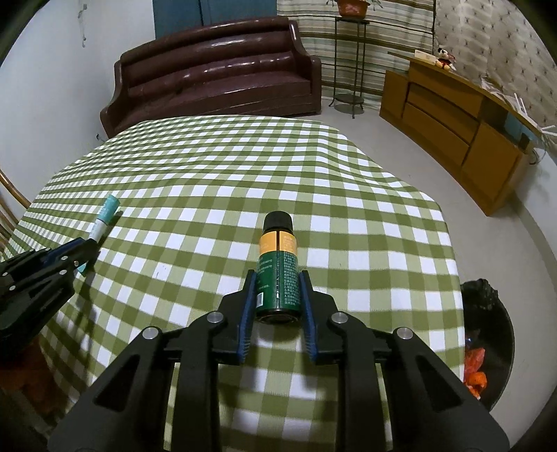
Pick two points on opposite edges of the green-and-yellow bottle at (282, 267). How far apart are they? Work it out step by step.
True size ≈ 2.1 cm
Edge pixels: (257, 267), (298, 267)
Apparent size = 298 - 257 = 41 px
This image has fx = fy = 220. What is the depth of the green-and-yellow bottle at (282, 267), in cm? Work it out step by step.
Distance = focal length × true size / apparent size = 220 × 2.1 / 41 = 11.3 cm
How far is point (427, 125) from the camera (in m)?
1.091
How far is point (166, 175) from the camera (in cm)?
21.2
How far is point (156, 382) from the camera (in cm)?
4.4
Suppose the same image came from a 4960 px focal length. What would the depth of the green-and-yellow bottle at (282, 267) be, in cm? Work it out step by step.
Distance = focal length × true size / apparent size = 4960 × 2.1 / 41 = 254.0 cm
